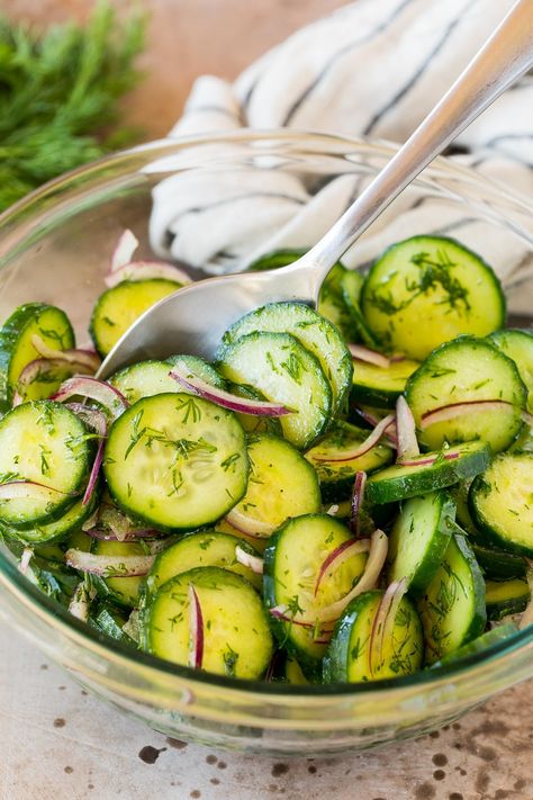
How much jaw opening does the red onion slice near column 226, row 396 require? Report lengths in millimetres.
About 5 mm across.

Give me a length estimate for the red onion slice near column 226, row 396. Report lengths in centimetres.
I make the red onion slice near column 226, row 396 about 3.8 cm.

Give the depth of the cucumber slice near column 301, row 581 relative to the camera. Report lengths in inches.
Around 15.2 in.

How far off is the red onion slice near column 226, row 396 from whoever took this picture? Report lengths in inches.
Roughly 16.3 in.

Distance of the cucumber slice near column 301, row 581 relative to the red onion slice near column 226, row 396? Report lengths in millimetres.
About 61 mm apart.

